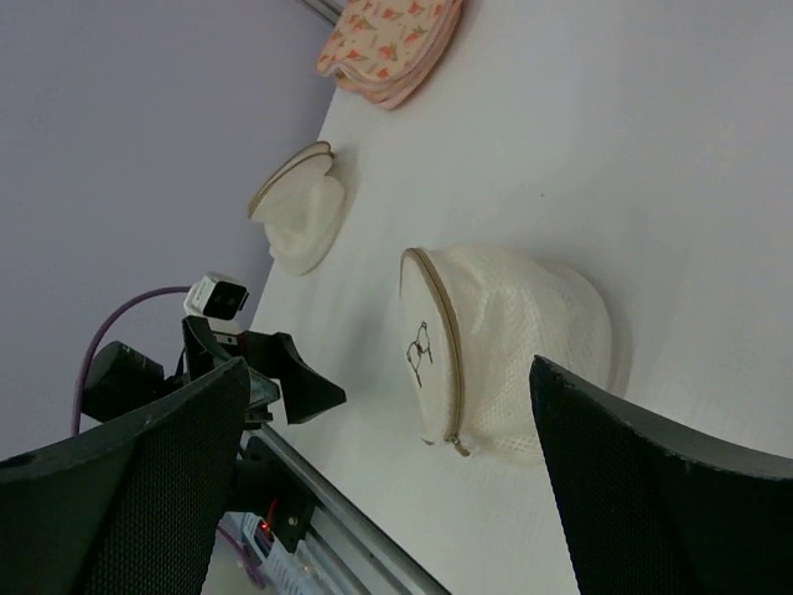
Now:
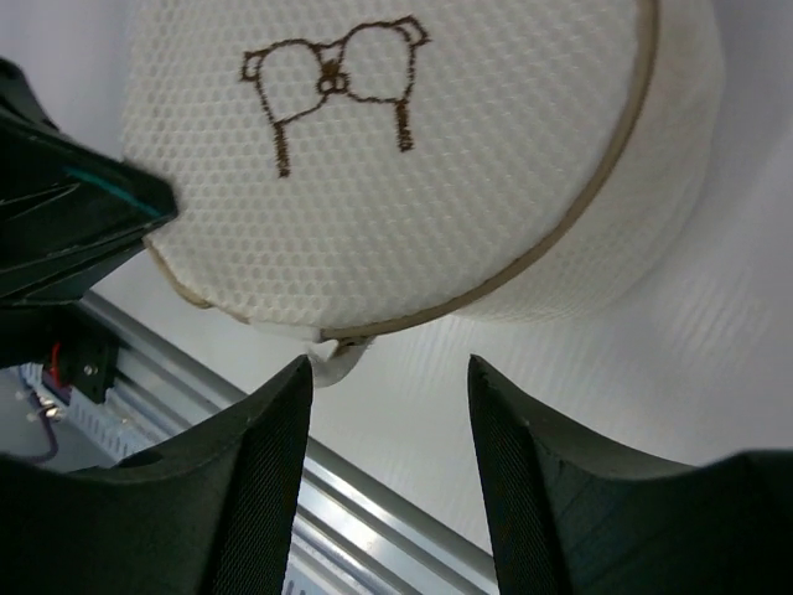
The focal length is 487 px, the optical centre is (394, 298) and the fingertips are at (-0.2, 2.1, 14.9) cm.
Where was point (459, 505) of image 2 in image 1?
out of view
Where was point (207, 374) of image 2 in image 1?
[374, 530]
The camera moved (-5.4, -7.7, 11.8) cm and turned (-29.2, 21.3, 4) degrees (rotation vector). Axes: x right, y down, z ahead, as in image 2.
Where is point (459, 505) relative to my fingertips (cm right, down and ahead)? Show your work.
In image 1: out of view, so can't triangulate
Depth ≈ 28.3 cm
Right of the camera = (x - centre x) · depth / focal length = (459 - 394) · 28.3 / 487 = 3.8 cm
Down from the camera = (y - centre y) · depth / focal length = (505 - 298) · 28.3 / 487 = 12.0 cm
From the fingertips = (right, down, depth) - fingertips = (3.8, 12.0, 28.3) - (-0.2, 2.1, 14.9) = (4.0, 9.9, 13.4) cm
If I closed now, would that point be between the fingertips? no
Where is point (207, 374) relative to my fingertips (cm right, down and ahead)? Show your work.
In image 1: (374, 530)
Lens distortion: small
Without the rotation = (374, 530) rotated by (29.2, -21.3, -4) degrees = (197, 278)
Disparity in y = 278 - 374 = -96 px
Pixels from centre = 278 - 298 = -20 px
Depth = (focal length · move down - pixels from centre · move ahead) / disparity = (487 · (-7.7) - (-20) · 11.8) / (-96) = (-3749.9 - (-236)) / (-96) = -3513.9 / (-96) = 36.6 cm
Right of the camera = (x - centre x) · depth / focal length = (207 - 394) · 36.6 / 487 = -14.1 cm
Down from the camera = (y - centre y) · depth / focal length = (374 - 298) · 36.6 / 487 = 5.7 cm
From the fingertips = (right, down, depth) - fingertips = (-14.1, 5.7, 36.6) - (-0.2, 2.1, 14.9) = (-13.9, 3.6, 21.7) cm
If I closed now, would that point be between the fingertips? no
